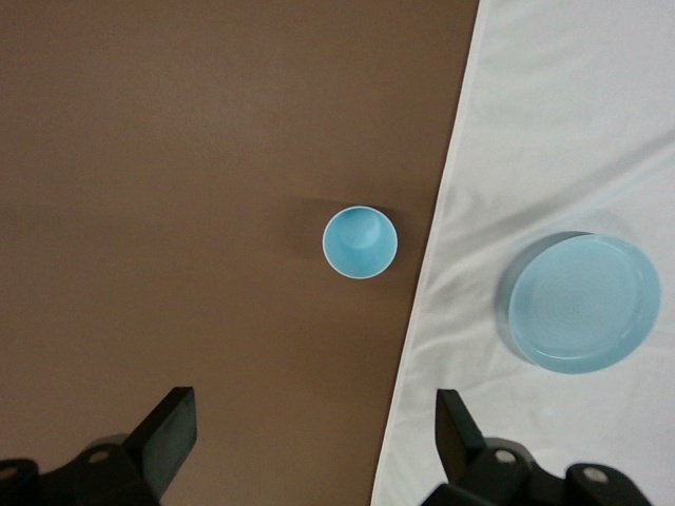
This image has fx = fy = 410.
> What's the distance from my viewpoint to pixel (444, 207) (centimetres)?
49.4 cm
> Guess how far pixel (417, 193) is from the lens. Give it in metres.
0.491 m
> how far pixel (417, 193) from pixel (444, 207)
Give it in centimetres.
3.8 cm
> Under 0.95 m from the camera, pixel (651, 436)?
yes
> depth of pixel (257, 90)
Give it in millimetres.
464 mm
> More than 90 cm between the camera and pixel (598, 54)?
no
